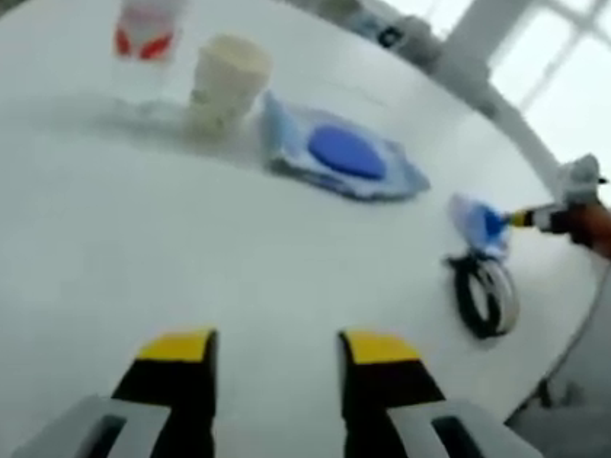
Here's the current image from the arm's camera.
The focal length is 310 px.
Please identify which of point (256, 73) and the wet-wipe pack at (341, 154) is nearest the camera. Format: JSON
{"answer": "point (256, 73)"}

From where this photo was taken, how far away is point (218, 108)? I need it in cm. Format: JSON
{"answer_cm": 23.7}

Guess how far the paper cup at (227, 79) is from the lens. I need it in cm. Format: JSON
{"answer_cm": 21.3}

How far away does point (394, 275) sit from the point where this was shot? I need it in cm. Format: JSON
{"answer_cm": 27.5}

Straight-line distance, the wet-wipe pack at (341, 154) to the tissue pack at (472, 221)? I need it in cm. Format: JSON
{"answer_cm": 23.2}

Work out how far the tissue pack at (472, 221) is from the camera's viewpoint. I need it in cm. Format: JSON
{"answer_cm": 40.9}

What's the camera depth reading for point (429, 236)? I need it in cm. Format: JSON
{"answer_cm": 34.9}

